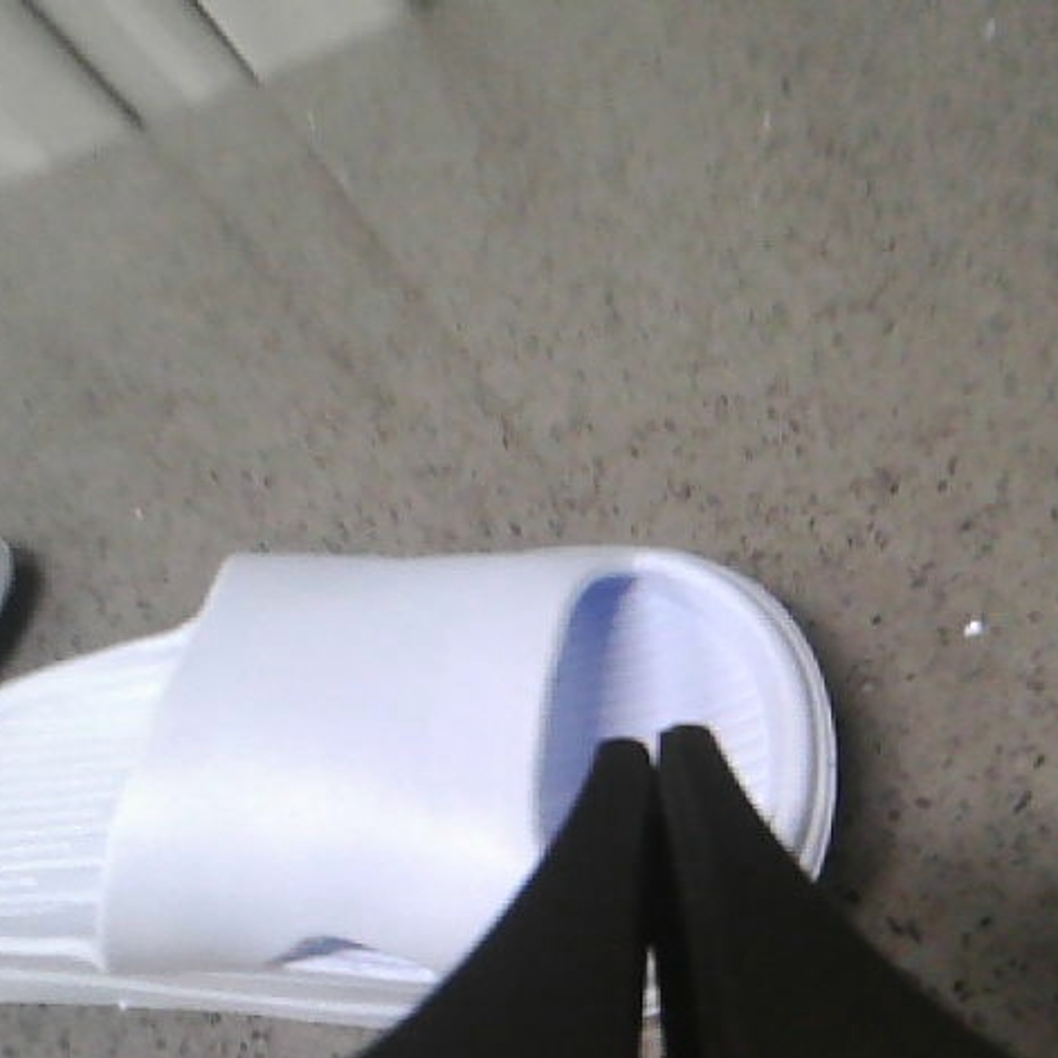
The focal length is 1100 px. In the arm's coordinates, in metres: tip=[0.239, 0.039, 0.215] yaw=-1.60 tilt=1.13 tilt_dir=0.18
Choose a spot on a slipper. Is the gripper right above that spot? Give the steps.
Slipper: pixel (272, 807)
Going straight down, the gripper lands at: (899, 1054)
Gap right in the picture ~ -0.092 m
Gap up in the picture ~ 0.039 m
Picture right, in the arm's axes = (cos(yaw), sin(yaw)) = (cos(-1.60), sin(-1.60)) = (-0.029, -1.000)
Picture up, in the arm's axes = (-sin(yaw), cos(yaw)) = (1.000, -0.029)
Move = gap right * picture right + gap up * picture up = -0.092 * (-0.029, -1.000) + 0.039 * (1.000, -0.029) = (0.042, 0.091) m
Target = tip + move = (0.239, 0.039) + (0.042, 0.091) = (0.281, 0.130) m
Length of the move = sqrt(0.042**2 + 0.091**2) = 0.100 m
Lined up (within 0.02 m)? 0.100 >= 0.02, so no
